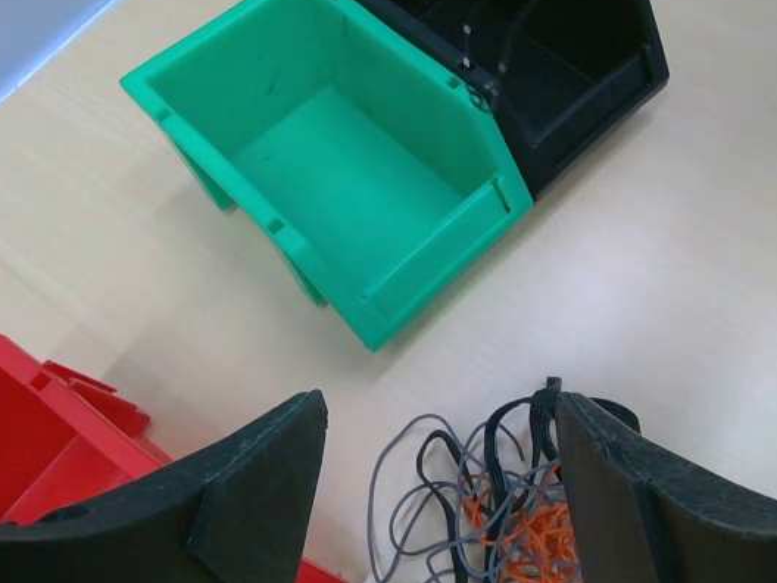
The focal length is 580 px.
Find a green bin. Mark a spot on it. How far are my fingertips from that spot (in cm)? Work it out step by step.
Where the fingertips would meet: at (439, 402), depth ≈ 14.9 cm
Green bin: at (305, 114), depth ≈ 37.2 cm
Ahead = object depth - fingertip depth = 37.2 - 14.9 = 22.3 cm
Right of the fingertips ≈ -9.6 cm
Down from the fingertips ≈ -16.3 cm
Distance = √(ahead² + right² + down²) = √(22.3² + (-9.6)² + (-16.3)²) = 29.2 cm
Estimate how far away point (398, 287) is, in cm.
28.3
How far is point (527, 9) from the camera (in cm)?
36.1
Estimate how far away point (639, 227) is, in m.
0.339
